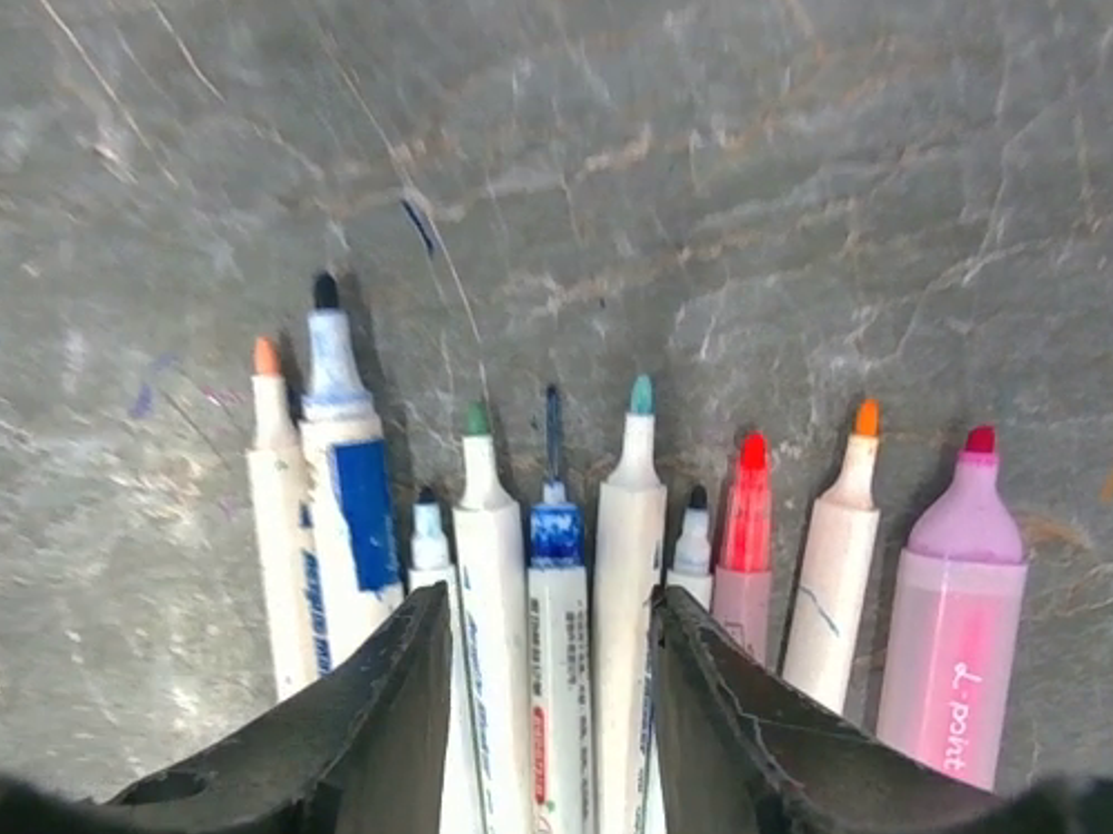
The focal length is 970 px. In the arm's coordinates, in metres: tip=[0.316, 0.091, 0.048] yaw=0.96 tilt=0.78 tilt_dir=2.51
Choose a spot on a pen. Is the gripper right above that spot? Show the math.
Pen: at (627, 538)
Spot straight below the gripper: (549, 569)
Gap right in the image ≈ 0.015 m
Gap up in the image ≈ 0.005 m
Image right, in the arm's axes = (cos(yaw), sin(yaw)) = (cos(0.96), sin(0.96)) = (0.574, 0.819)
Image up, in the arm's axes = (-sin(yaw), cos(yaw)) = (-0.819, 0.574)
Move = gap right * image right + gap up * image up = 0.015 * (0.574, 0.819) + 0.005 * (-0.819, 0.574) = (0.005, 0.015) m
Goal = tip + move = (0.316, 0.091) + (0.005, 0.015) = (0.321, 0.106) m
Length of the move = sqrt(0.005^2 + 0.015^2) = 0.016 m
Lined up (within 0.02 m)? 0.016 < 0.02, so yes
